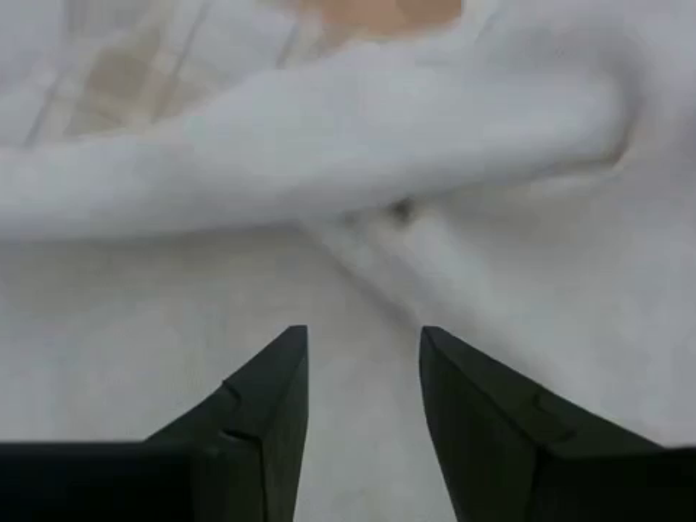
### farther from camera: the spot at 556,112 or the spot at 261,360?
the spot at 556,112

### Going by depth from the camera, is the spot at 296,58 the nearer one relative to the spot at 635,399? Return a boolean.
false

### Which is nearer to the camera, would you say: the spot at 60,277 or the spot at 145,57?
the spot at 60,277

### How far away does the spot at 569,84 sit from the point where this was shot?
20.1 centimetres

